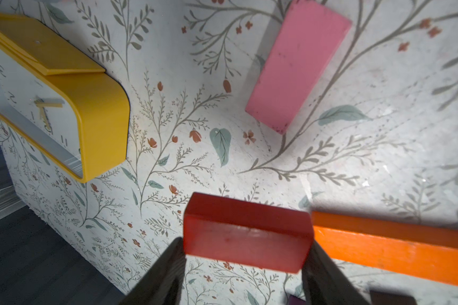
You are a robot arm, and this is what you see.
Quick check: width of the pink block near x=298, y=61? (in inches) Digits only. 1.1
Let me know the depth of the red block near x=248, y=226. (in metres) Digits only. 0.081
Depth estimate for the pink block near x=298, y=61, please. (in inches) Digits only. 3.5
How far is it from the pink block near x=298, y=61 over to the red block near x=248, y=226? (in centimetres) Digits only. 7.8
